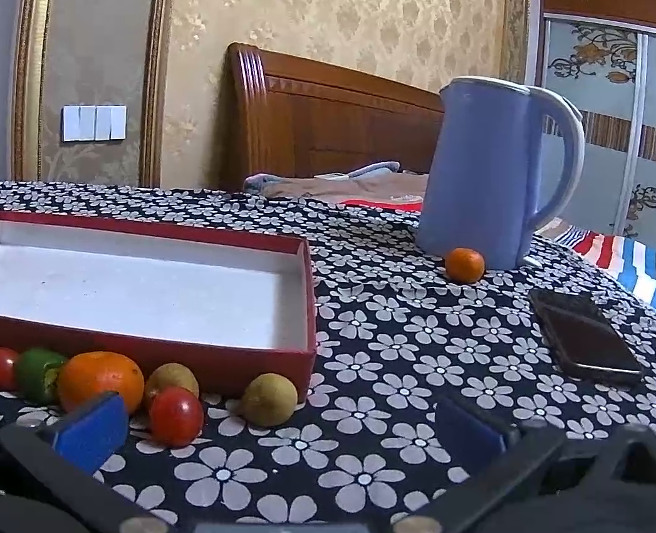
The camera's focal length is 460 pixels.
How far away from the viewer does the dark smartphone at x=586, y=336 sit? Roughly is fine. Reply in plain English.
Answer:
Close to 37 cm.
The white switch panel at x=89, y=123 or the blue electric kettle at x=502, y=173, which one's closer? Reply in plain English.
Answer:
Looks like the blue electric kettle.
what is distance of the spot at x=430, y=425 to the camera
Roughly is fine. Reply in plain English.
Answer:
Close to 24 cm.
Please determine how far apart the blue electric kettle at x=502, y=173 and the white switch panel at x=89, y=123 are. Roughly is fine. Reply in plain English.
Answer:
Somewhere around 99 cm.
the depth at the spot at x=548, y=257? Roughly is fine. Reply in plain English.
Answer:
65 cm, roughly.
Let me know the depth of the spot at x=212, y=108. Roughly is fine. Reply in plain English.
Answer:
Somewhere near 135 cm.
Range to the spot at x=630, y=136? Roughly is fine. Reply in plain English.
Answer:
Around 286 cm.
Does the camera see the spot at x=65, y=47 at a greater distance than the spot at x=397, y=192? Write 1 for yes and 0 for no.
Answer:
0
